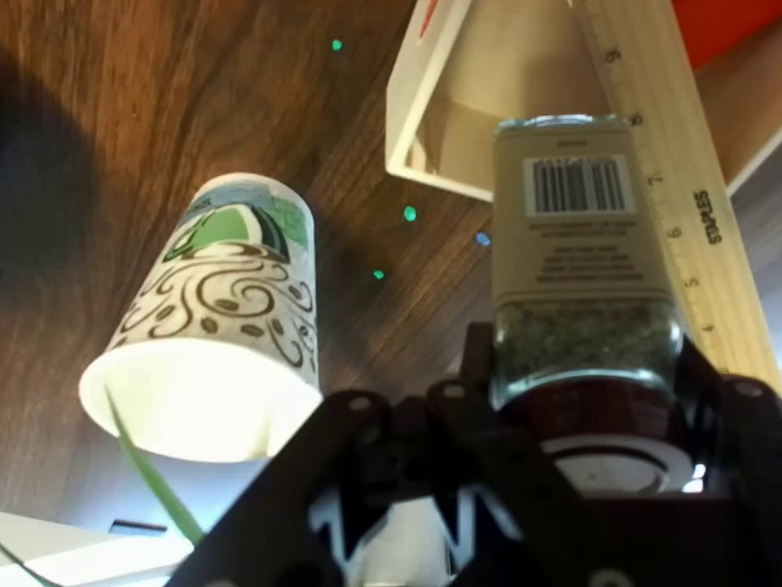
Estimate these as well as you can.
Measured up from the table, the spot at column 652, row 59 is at 4.7 cm.
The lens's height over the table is 23.9 cm.
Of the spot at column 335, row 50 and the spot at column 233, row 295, the spot at column 335, row 50 is lower.
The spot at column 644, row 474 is 18.7 cm above the table.
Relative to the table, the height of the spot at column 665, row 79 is 5.1 cm.
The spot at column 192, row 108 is 0.0 cm above the table.
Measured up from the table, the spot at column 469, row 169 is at 5.2 cm.
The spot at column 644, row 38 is 4.4 cm above the table.
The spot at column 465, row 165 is 5.0 cm above the table.
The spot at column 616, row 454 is 18.5 cm above the table.
